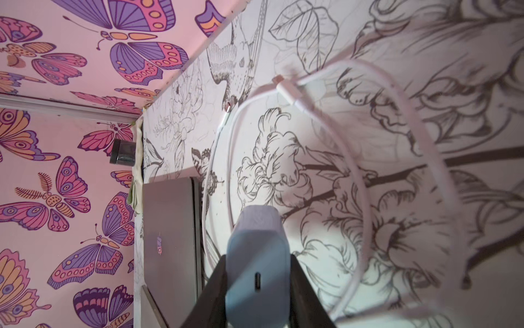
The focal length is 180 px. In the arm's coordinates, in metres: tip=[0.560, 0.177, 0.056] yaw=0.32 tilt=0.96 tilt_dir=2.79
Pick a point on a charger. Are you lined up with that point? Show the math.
Charger: at (258, 250)
Spot straight below the gripper: (305, 245)
Gap right in the image ~ 0.012 m, after correcting for the viewing angle (in raw pixels, the point is left of the landing spot)
Gap up in the image ~ 0.013 m, after correcting for the viewing angle (in raw pixels, the point is below the landing spot)
Image right, in the arm's axes = (cos(yaw), sin(yaw)) = (cos(0.32), sin(0.32)) = (0.949, 0.315)
Image up, in the arm's axes = (-sin(yaw), cos(yaw)) = (-0.315, 0.949)
Move = gap right * image right + gap up * image up = 0.012 * (0.949, 0.315) + 0.013 * (-0.315, 0.949) = (0.007, 0.016) m
Goal = tip + move = (0.560, 0.177) + (0.007, 0.016) = (0.567, 0.193) m
Length of the move = sqrt(0.007**2 + 0.016**2) = 0.017 m
Lined up (within 0.02 m)? 0.017 < 0.02, so yes
